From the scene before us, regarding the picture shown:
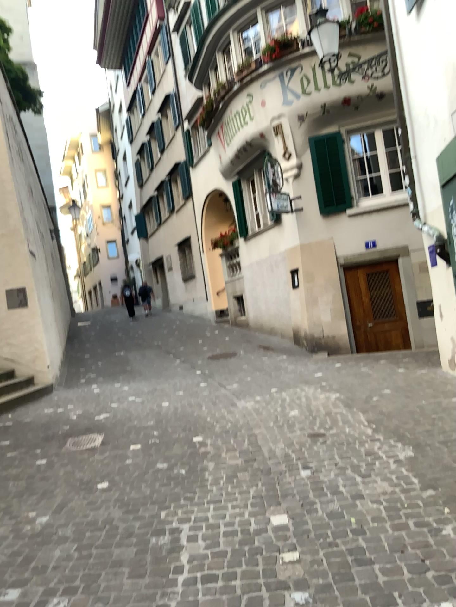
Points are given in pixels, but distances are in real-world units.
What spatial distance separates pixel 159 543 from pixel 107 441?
2295mm

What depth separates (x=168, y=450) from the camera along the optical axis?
446 centimetres

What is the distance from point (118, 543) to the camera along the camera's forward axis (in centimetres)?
281

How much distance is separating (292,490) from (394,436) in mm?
1217

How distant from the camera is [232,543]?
8.79 ft

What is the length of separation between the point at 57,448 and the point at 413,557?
352 centimetres

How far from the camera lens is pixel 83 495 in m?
3.55

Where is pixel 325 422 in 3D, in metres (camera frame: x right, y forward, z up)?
(0.93, 4.77, -1.18)

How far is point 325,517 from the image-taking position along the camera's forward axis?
283cm

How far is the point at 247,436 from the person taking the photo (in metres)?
4.69

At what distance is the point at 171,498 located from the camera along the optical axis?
132 inches

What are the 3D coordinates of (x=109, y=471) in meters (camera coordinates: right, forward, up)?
(-0.93, 4.01, -1.39)

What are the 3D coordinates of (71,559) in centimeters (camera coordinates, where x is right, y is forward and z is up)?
(-82, 267, -139)

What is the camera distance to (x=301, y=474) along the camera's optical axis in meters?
3.53

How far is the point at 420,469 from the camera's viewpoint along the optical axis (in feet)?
10.9
